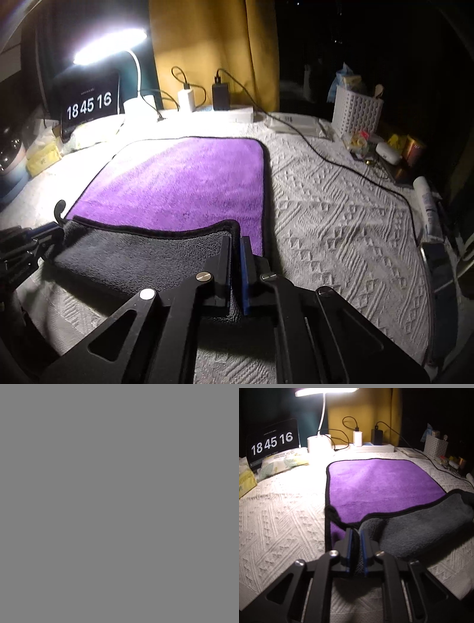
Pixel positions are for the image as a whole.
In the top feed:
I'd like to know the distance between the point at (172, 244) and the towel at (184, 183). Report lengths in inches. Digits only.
3.8
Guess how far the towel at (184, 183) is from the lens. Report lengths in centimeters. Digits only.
23.8
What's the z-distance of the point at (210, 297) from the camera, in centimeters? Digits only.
6.8
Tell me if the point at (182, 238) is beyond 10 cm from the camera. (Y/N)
Y.
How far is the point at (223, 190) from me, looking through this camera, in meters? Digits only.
0.227
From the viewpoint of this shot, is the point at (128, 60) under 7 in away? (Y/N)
N.
